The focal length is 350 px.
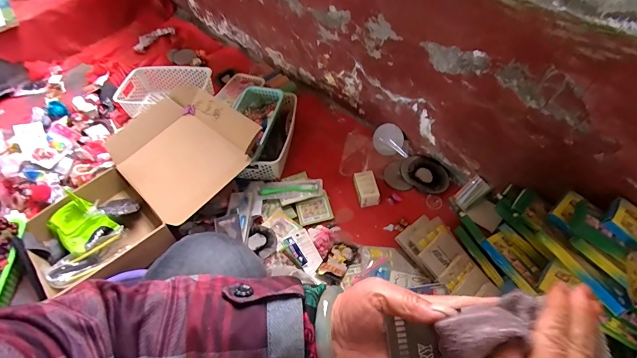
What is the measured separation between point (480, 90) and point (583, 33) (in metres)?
0.214

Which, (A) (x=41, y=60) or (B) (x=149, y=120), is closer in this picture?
(B) (x=149, y=120)

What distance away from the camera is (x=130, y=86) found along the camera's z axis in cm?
125.2

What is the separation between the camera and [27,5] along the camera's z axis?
161.6 centimetres

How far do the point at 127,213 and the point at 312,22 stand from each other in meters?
0.716

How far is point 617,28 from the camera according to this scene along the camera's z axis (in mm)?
504

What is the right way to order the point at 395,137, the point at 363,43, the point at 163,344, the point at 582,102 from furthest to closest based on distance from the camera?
the point at 395,137
the point at 363,43
the point at 582,102
the point at 163,344

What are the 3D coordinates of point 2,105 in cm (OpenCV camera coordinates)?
(-126.7, -29.4, 139.7)

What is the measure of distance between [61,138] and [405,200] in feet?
3.586

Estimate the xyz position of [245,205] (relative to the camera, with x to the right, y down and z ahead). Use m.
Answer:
(-0.193, 0.069, 0.923)

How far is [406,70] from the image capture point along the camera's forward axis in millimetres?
848

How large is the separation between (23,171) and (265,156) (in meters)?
0.708

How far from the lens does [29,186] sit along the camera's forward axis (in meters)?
1.030

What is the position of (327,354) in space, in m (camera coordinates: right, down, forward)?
(0.008, 0.146, 0.289)

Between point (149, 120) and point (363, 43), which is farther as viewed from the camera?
point (149, 120)

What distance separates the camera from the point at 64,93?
1415 mm

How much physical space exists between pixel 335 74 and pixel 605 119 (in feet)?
2.196

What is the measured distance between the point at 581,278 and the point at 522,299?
518 mm

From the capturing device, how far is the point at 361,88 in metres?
1.005

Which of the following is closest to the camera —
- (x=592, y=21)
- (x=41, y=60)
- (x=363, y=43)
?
(x=592, y=21)

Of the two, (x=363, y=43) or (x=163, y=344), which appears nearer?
(x=163, y=344)

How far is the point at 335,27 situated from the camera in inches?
36.22

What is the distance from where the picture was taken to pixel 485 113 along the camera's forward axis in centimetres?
77.3
